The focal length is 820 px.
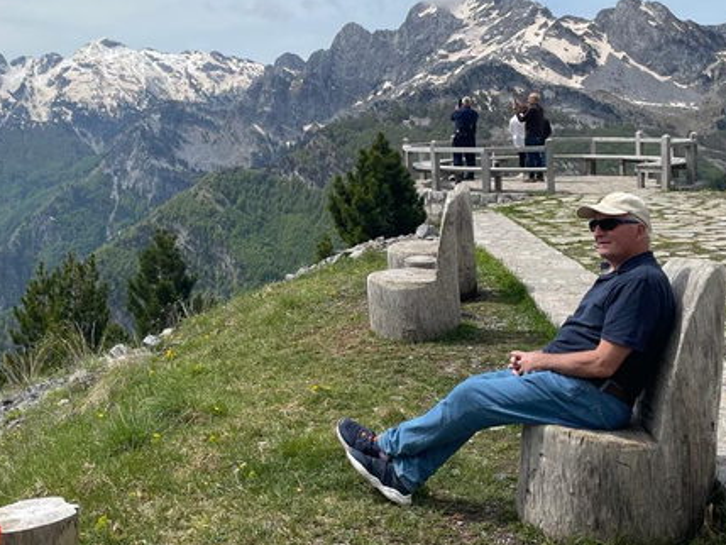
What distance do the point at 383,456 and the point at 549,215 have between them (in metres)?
13.6

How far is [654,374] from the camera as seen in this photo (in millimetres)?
4637

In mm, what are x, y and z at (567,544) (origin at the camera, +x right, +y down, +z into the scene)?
(1077, 1437, 4619)

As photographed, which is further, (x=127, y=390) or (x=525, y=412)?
(x=127, y=390)

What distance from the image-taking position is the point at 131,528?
17.7 ft

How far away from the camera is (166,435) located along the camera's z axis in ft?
22.2

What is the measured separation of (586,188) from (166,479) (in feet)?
67.9

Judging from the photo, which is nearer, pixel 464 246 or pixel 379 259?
pixel 464 246

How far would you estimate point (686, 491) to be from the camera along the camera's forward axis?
462 cm

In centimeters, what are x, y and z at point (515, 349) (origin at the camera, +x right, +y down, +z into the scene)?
(147, 74, 828)

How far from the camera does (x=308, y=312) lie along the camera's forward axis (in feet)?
34.8

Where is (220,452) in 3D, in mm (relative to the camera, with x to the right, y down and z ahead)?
(-1069, 1342, 6195)

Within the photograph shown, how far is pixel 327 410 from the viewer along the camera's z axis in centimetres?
689

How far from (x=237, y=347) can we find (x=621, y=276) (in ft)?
19.1

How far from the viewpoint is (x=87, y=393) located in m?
10.8

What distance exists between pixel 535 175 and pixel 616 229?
2128 cm

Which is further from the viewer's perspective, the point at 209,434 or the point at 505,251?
the point at 505,251

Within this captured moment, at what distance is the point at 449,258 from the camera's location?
28.8 ft

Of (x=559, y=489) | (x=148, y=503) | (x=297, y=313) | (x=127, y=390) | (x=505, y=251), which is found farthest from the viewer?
(x=505, y=251)

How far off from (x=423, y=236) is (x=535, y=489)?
1181cm

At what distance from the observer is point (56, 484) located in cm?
631

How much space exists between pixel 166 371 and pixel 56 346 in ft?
36.2

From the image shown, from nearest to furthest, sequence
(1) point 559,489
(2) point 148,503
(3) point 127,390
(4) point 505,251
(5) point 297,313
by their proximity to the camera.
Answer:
(1) point 559,489, (2) point 148,503, (3) point 127,390, (5) point 297,313, (4) point 505,251
